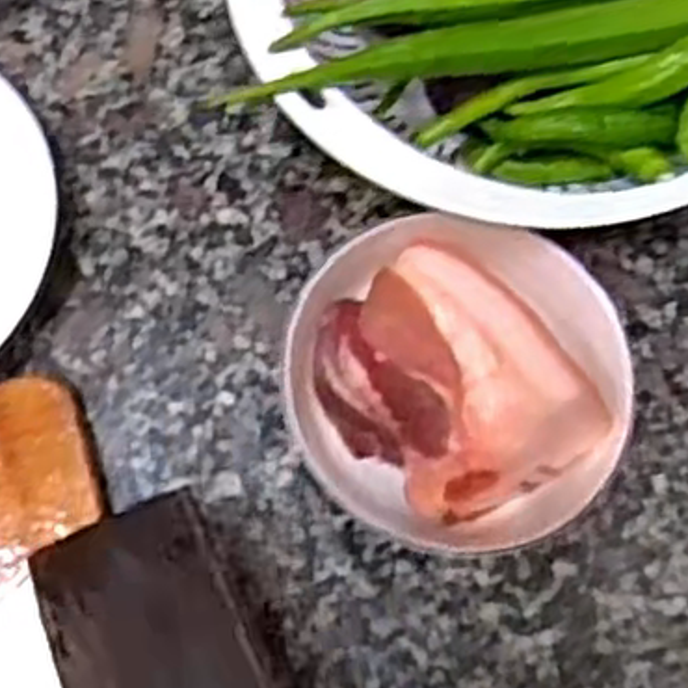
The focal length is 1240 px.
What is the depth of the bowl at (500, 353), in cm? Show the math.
Edges: (282, 383), (634, 383)
True span ≈ 13.5 cm
Apparent span = 634 - 282 = 352 px
Depth = focal length * true span / apparent span = 1240 * 13.5 / 352 = 47.6 cm
